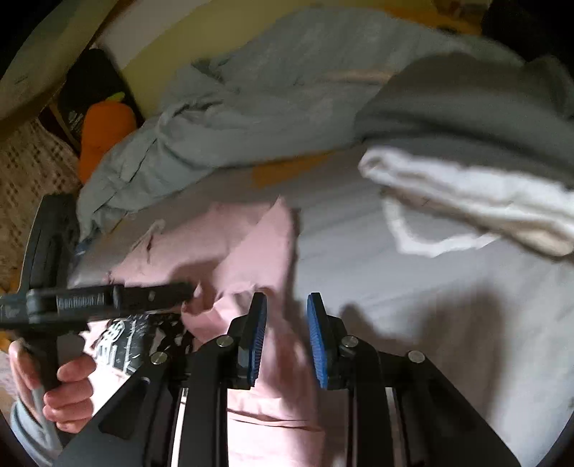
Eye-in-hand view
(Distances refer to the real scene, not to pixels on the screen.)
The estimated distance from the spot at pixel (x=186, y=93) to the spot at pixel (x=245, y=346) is 83cm.
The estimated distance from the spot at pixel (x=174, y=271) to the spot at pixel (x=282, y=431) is 24cm.
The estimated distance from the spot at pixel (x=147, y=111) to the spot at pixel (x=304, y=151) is 96cm.
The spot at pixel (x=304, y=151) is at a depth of 31cm.
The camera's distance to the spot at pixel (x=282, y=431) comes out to 10cm.
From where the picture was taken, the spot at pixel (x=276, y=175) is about 32cm away.
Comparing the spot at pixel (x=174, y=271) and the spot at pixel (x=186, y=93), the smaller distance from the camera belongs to the spot at pixel (x=174, y=271).
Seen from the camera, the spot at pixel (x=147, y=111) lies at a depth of 76cm.
